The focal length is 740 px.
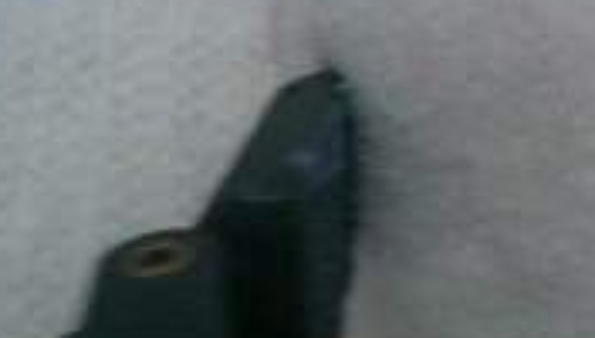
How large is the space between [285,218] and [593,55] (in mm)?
40

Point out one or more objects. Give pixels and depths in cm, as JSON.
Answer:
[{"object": "cream fuzzy knitted glove", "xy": [532, 123], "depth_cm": 8.2}]

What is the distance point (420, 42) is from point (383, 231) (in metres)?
0.023

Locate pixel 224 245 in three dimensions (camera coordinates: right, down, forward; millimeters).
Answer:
(-6, 7, 73)

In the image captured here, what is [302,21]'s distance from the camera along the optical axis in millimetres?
100

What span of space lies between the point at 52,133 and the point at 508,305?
6.3cm

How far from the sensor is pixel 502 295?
0.083 metres

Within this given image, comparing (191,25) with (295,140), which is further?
(191,25)

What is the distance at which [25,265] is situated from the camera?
0.328 ft

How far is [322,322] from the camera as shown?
7.7 centimetres

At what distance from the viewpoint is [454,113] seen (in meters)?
0.086

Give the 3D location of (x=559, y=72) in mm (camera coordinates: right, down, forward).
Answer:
(30, -11, 81)

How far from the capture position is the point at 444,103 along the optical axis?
3.38 inches

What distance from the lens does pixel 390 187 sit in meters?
0.090

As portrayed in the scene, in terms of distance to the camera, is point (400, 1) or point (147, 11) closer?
point (400, 1)

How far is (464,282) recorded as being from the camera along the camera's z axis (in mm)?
85

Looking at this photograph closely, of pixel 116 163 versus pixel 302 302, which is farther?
pixel 116 163

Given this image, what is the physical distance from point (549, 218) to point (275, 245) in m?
0.032
